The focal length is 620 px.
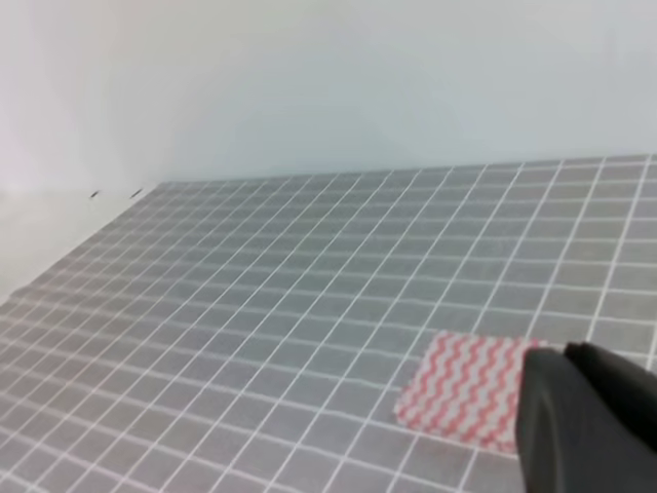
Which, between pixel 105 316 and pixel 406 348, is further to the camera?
pixel 105 316

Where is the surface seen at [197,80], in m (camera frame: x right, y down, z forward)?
(-0.170, -0.260, 0.887)

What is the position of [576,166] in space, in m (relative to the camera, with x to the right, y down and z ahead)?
(0.295, -0.112, 0.718)

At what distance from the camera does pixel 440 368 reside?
523mm

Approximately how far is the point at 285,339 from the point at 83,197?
0.733 m

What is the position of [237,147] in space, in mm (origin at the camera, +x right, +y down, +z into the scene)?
(-120, -176, 936)

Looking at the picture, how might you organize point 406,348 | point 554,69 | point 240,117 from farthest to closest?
point 240,117
point 554,69
point 406,348

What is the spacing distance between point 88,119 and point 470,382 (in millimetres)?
820

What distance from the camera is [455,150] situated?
0.792 m

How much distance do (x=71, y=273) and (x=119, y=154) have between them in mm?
252

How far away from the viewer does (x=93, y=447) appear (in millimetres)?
578

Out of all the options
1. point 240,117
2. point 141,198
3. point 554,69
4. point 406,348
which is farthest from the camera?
point 141,198

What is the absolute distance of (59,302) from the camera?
2.816 ft

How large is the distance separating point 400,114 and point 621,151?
0.257m

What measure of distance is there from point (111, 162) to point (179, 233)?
275mm

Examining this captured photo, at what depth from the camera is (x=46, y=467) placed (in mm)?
575

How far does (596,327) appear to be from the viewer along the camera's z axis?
508 mm

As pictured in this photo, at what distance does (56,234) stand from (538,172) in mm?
778

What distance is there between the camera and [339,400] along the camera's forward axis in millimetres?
527

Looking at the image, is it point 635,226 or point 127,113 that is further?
point 127,113

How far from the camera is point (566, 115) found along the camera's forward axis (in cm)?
70.4

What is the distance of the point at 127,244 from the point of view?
94.7cm

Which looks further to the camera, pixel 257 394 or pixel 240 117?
pixel 240 117
